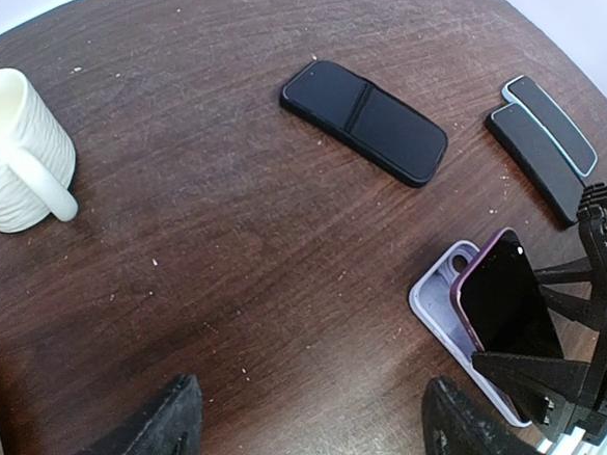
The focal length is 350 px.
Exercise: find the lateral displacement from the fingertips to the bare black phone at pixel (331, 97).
For the bare black phone at pixel (331, 97): 1.6 cm to the right.

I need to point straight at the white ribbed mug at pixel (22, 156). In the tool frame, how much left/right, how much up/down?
To line the gripper up with the white ribbed mug at pixel (22, 156) in its own frame, it should move 17.8 cm to the left and 5.3 cm up.

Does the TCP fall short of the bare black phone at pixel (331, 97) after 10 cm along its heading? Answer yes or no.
yes

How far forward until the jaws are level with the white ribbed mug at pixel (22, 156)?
9.8 cm more.

